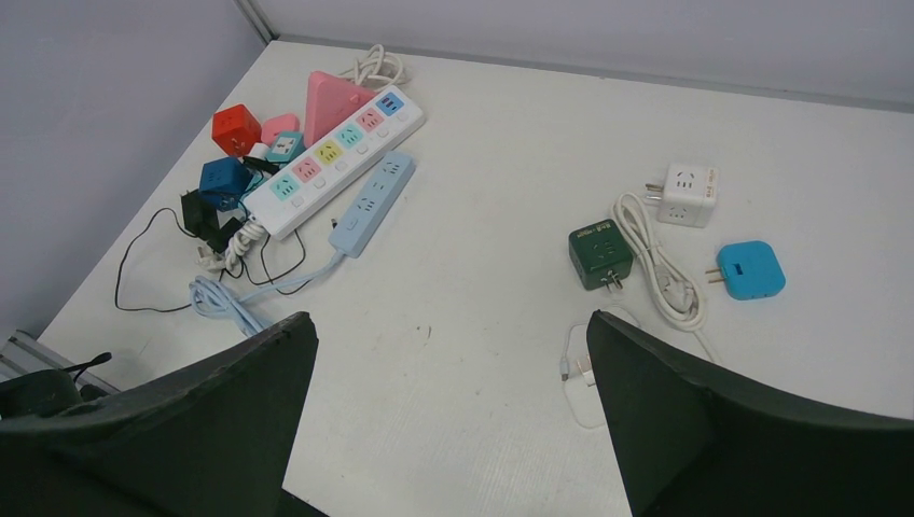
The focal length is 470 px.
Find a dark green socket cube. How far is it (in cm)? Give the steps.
Pixel: (598, 248)
Edge pixels: (588, 226), (613, 283)
Span in pixels = sqrt((613 - 588)^2 + (283 - 226)^2) = 62 px
Actual span: about 7.2 cm
Depth = focal length * actual span / span in pixels = 470 * 7.2 / 62 = 54.6 cm
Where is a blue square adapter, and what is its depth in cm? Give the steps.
Pixel: (747, 261)
Edge pixels: (721, 274), (779, 266)
Span in pixels = sqrt((779 - 721)^2 + (274 - 266)^2) = 59 px
Actual span: about 6.0 cm
Depth = focal length * actual span / span in pixels = 470 * 6.0 / 59 = 47.8 cm
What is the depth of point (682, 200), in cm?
52.9
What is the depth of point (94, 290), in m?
0.748
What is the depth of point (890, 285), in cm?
48.7
